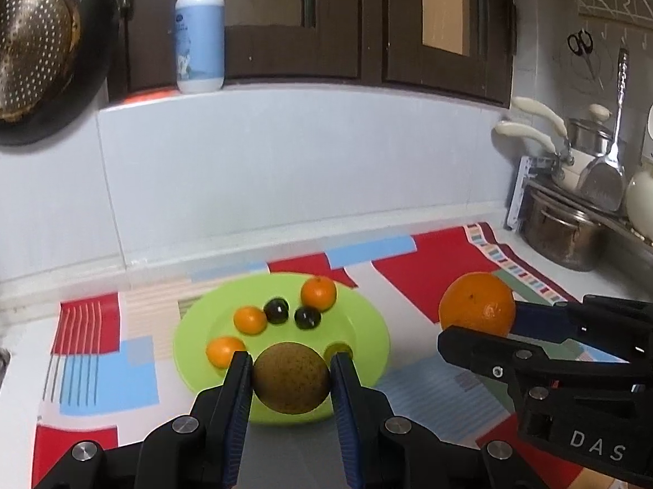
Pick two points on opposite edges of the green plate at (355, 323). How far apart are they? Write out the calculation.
Physical size ≈ 22.2 cm
Opposite edges: (174, 335), (386, 327)
Size in the image = √((386 - 174)² + (335 - 327)²) = 212 px
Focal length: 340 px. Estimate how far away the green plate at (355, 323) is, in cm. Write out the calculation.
Distance = focal length · physical size / size in the image = 340 · 22.2 / 212 = 35.6 cm
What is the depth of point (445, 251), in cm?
51.7
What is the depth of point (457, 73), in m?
0.50
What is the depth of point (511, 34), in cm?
46.6
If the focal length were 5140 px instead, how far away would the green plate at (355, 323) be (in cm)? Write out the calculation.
Distance = focal length · physical size / size in the image = 5140 · 22.2 / 212 = 538.2 cm
